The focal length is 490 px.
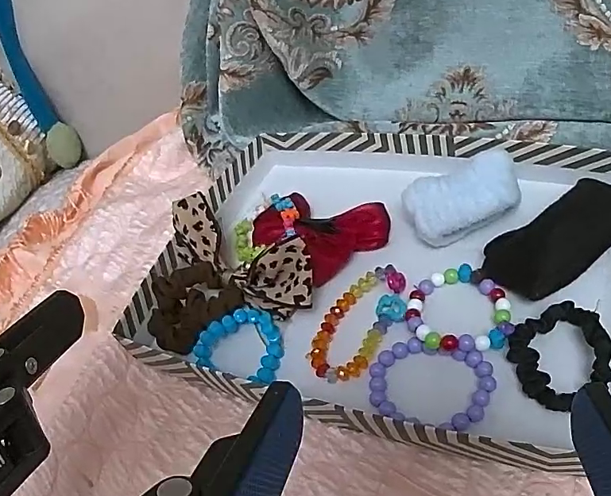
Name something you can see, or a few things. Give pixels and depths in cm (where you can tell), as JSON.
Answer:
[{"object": "white fuzzy band", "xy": [459, 194]}, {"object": "mixed-colour bracelet", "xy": [459, 303]}, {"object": "rainbow bracelet", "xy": [350, 328]}, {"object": "purple bracelet", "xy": [432, 373]}, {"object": "black scrunchie", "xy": [559, 355], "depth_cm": 24.2}]

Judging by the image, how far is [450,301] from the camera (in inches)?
11.62

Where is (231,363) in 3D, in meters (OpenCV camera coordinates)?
(-0.051, 0.075, 0.315)

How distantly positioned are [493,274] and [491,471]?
0.409ft

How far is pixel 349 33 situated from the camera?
434mm

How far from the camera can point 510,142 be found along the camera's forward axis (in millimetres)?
335

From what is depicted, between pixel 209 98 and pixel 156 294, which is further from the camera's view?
pixel 209 98

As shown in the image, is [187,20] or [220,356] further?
[187,20]

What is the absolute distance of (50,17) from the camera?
0.636 metres

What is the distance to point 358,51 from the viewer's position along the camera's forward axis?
43.2 centimetres

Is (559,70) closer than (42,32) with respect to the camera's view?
Yes

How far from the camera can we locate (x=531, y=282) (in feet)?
0.865

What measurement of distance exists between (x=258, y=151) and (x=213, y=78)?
0.354 ft

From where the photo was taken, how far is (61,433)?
29.0 cm

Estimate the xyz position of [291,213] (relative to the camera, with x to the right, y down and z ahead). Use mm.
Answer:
(-11, -25, 367)

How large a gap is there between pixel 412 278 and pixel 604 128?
0.205m

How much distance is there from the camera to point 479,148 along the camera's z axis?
1.149 ft

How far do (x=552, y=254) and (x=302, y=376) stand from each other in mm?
169
